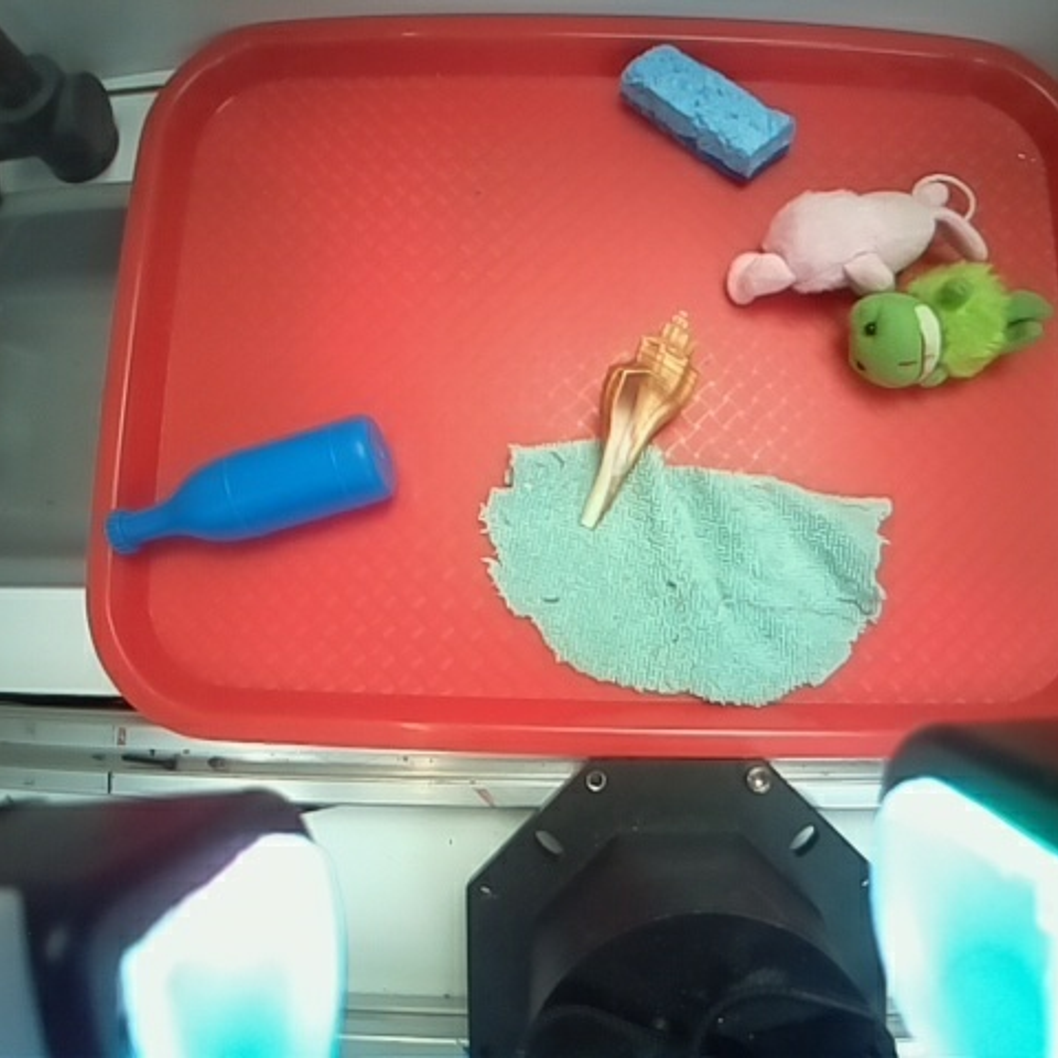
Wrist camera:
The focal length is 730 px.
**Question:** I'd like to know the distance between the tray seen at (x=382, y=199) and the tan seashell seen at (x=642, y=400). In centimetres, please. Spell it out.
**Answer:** fourteen centimetres

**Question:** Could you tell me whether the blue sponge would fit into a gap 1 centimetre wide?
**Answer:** no

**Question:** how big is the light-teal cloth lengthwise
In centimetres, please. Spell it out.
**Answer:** sixteen centimetres

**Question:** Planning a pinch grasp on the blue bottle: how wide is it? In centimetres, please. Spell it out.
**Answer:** three centimetres

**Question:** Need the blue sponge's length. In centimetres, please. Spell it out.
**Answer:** seven centimetres

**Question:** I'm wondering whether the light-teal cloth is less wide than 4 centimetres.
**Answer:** no

